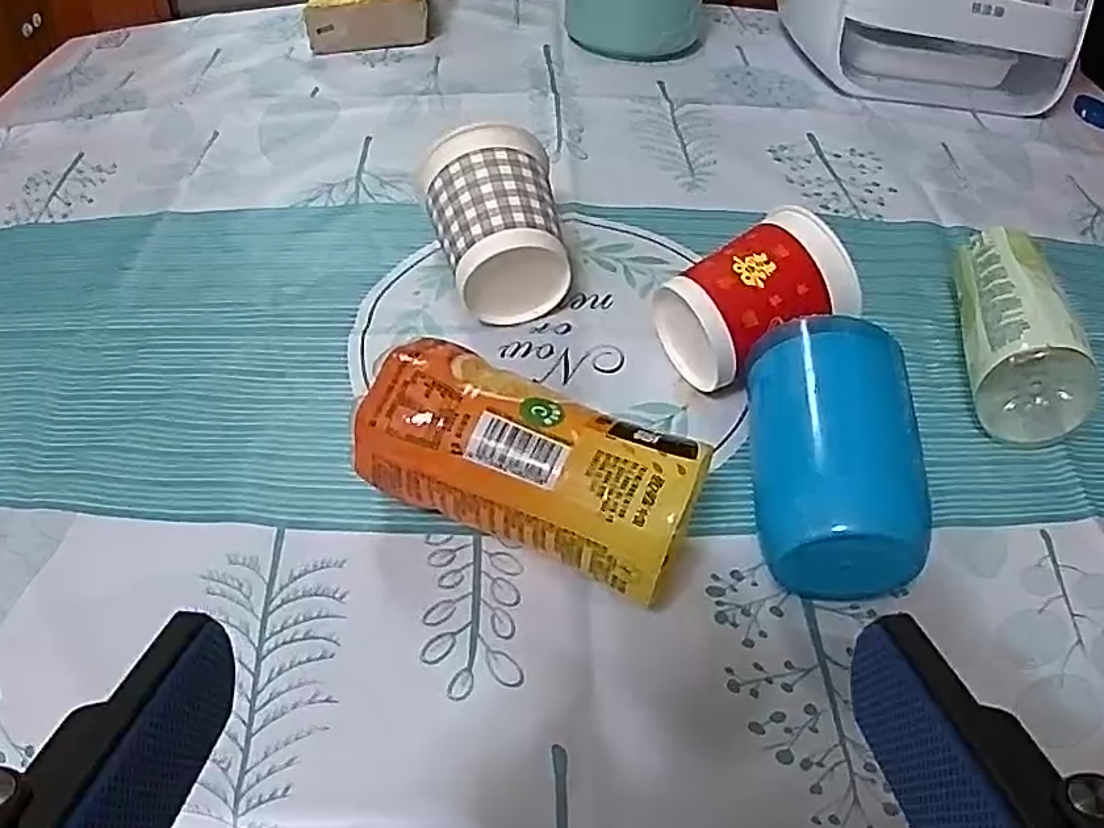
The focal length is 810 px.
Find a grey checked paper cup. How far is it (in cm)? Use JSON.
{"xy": [496, 226], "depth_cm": 36.4}
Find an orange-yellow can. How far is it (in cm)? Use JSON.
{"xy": [529, 465], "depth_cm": 27.3}
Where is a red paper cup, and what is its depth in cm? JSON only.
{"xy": [756, 295], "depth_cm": 33.5}
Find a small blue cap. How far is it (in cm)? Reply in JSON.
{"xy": [1094, 111], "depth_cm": 60.5}
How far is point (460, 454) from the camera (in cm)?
27.9
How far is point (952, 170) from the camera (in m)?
0.519
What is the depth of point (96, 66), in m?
0.648
